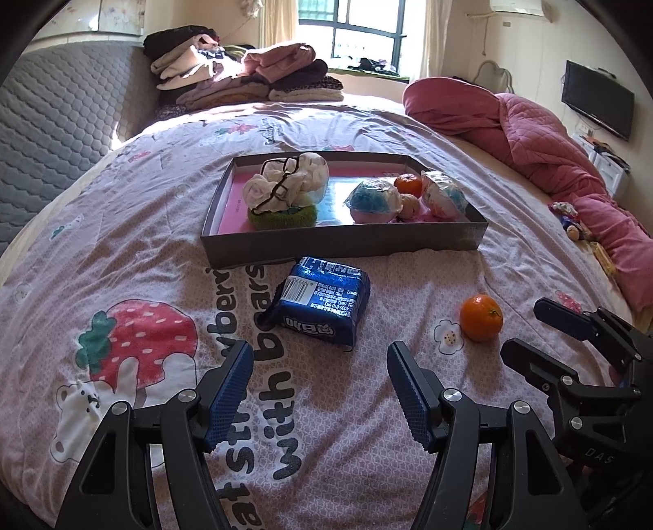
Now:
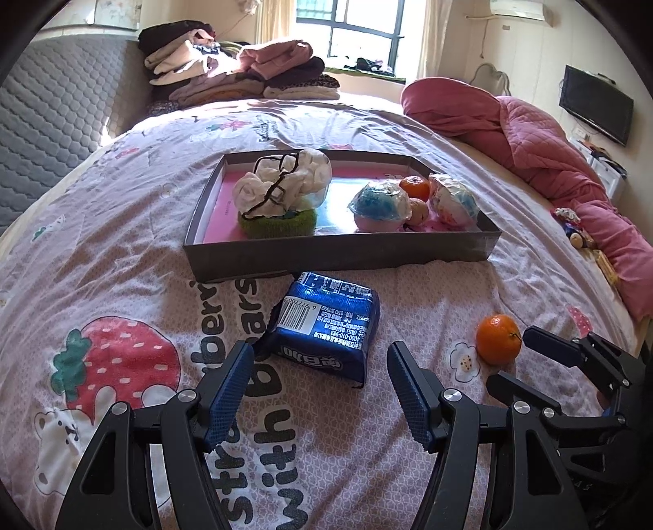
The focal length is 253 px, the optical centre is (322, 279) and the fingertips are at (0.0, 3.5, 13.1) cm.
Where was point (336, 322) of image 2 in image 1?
[329, 295]
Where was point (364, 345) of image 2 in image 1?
[353, 314]
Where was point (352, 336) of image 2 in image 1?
[342, 306]
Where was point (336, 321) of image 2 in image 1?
[329, 295]
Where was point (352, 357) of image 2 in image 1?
[342, 324]
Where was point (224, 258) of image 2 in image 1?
[236, 248]
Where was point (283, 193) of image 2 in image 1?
[285, 191]
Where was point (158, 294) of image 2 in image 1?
[177, 281]
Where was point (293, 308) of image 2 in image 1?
[294, 284]
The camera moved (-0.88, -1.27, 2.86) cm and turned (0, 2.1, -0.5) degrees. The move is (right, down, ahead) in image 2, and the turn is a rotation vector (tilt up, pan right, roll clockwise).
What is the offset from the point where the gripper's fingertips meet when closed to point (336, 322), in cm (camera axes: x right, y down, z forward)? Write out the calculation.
Match in image 1: (329, 295)
Lens distortion: small
Corrected for the turn = (329, 295) rotated by (0, -2.1, 0.5) degrees = (320, 295)
Parallax in y = 295 - 322 = -27 px
Pixels from centre = 295 - 279 = 16 px
Depth = (focal length · move down - pixels from centre · move ahead) / parallax = (253 · (-1.27) - 16 · 2.86) / (-27) = (-321.31 - 45.76) / (-27) = -367.07 / (-27) = 13.6 cm
Right of the camera = (x - centre x) · depth / focal length = (336 - 322) · 13.6 / 253 = 0.8 cm
Down from the camera = (y - centre y) · depth / focal length = (322 - 279) · 13.6 / 253 = 2.3 cm
From the fingertips = (right, down, depth) - fingertips = (0.8, 2.3, 13.6) - (0.0, 3.5, 13.1) = (0.8, -1.2, 0.5) cm
Between the fingers? maybe
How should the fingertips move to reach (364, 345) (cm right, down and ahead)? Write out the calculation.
Match in image 1: (353, 314)
Lens distortion: small
Corrected for the turn = (353, 314) rotated by (0, -2.1, 0.5) degrees = (343, 314)
Parallax in y = 314 - 345 = -31 px
Pixels from centre = 314 - 279 = 35 px
Depth = (focal length · move down - pixels from centre · move ahead) / parallax = (253 · (-1.27) - 35 · 2.86) / (-31) = (-321.31 - 100.1) / (-31) = -421.41 / (-31) = 13.6 cm
Right of the camera ≈ 2.3 cm
Down from the camera ≈ 3.7 cm
From the fingertips = (right, down, depth) - fingertips = (2.3, 3.7, 13.6) - (0.0, 3.5, 13.1) = (2.3, 0.2, 0.5) cm
Between the fingers? maybe
